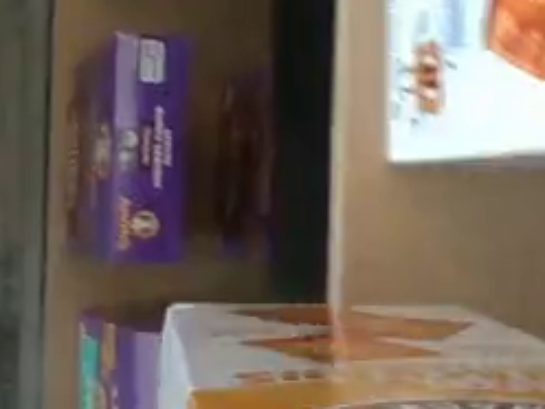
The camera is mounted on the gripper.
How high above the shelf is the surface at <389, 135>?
Approximately 0.0 inches
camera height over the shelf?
Approximately 13.2 inches
